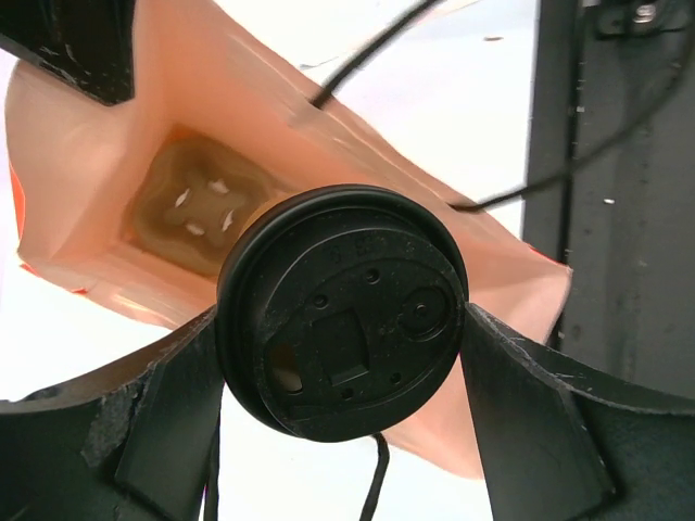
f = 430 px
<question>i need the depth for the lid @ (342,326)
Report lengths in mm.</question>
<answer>128 mm.</answer>
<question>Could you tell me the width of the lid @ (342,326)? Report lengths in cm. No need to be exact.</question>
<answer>8 cm.</answer>
